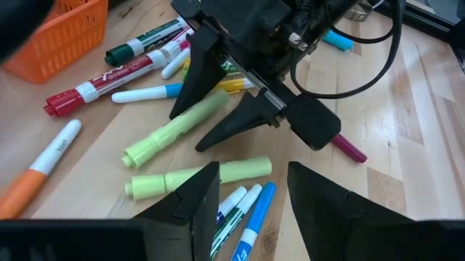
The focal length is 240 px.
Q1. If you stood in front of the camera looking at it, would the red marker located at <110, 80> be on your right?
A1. yes

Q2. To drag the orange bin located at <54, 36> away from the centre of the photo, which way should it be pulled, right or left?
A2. left

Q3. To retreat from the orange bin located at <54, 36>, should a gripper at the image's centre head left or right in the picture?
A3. right

